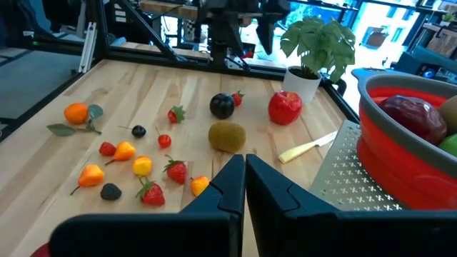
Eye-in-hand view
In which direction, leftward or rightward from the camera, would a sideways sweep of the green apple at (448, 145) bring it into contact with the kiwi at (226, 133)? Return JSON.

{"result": "leftward"}

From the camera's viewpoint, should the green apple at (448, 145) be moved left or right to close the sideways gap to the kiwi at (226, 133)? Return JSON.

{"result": "left"}

